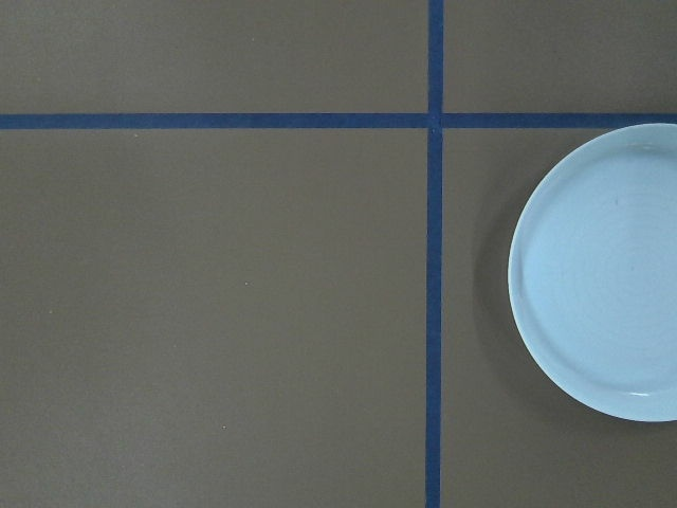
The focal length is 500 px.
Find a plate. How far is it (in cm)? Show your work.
Pixel: (593, 261)
Edges: (592, 140), (592, 407)
Size in the image = 407 − 140 = 267 px
Actual size ≈ 17.4 cm
Distance = focal length × actual size / size in the image = 500 × 17.4 / 267 = 32.6 cm
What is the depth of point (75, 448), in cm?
34.5
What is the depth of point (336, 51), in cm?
32.4
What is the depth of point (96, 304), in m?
0.338
